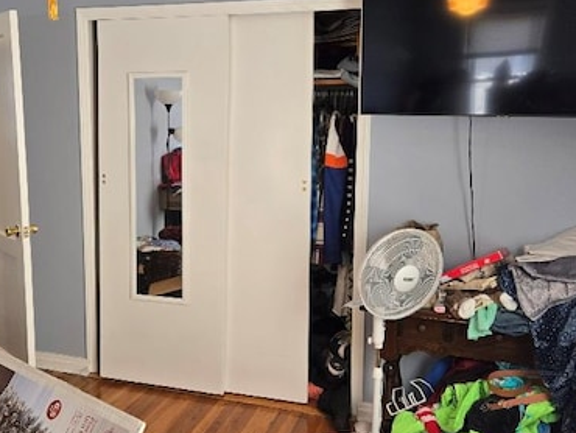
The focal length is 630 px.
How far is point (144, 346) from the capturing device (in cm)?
333

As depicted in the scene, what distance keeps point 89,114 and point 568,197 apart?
2.25m

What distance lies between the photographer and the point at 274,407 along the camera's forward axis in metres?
3.20

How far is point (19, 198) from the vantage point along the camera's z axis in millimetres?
2687

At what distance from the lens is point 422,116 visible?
2582 mm

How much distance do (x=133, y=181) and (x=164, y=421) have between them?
46.7 inches

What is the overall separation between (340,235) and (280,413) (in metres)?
0.91

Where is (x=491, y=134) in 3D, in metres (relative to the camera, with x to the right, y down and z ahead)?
(0.84, -0.34, 2.72)

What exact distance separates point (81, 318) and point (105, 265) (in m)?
0.33

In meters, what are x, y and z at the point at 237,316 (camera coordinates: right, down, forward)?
(-0.26, 0.51, 3.25)

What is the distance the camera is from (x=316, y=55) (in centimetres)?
321

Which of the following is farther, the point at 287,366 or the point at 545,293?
the point at 287,366

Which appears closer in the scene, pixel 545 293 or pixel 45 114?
pixel 545 293

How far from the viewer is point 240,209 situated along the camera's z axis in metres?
3.16

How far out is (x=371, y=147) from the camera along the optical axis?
285 centimetres

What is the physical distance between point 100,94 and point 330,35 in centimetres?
120

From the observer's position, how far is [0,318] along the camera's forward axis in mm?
3040

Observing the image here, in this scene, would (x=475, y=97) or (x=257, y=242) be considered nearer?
(x=475, y=97)

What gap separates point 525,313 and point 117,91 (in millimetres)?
2115

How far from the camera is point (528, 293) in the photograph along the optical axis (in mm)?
2400

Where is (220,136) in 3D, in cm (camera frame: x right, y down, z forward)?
(-33, -39, 307)
